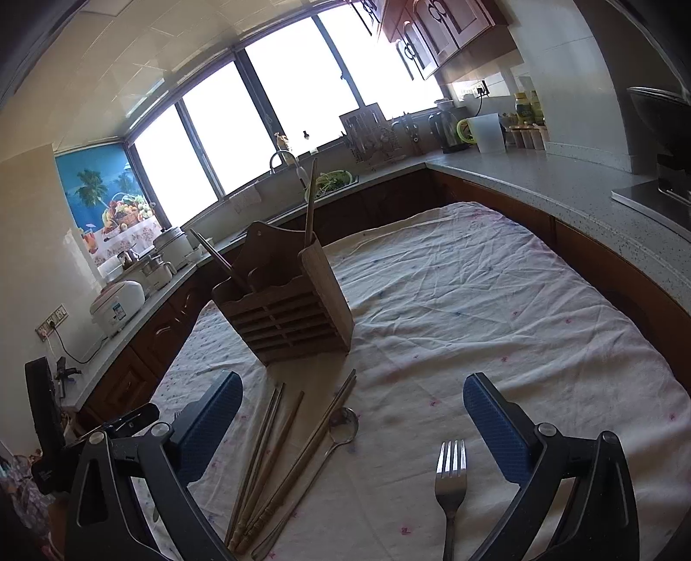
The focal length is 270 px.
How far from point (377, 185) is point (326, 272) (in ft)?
3.367

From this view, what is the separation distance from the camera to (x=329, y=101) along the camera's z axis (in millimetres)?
1568

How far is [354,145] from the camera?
1.427 m

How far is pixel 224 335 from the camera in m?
0.521

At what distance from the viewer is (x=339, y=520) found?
15.7cm

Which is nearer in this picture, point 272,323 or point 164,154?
point 272,323

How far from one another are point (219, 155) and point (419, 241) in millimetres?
2045

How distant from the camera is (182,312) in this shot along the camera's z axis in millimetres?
1236

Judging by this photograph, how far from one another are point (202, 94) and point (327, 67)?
1.065 metres

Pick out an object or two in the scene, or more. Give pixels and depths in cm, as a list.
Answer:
- chopsticks (276, 453): 23.5 cm
- fork (450, 471): 15.7 cm
- wooden holder (285, 308): 31.1 cm

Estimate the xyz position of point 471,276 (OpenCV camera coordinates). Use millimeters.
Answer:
(172, -28, 353)

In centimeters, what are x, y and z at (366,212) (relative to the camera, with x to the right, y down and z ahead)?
(7.4, -41.9, 128.3)

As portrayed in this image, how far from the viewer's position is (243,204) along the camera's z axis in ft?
5.824

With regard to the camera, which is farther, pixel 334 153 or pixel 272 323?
pixel 334 153

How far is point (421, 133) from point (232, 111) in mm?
1465

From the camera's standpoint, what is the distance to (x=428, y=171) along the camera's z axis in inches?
45.18

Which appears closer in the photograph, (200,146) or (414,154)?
(414,154)

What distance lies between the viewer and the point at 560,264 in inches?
11.21
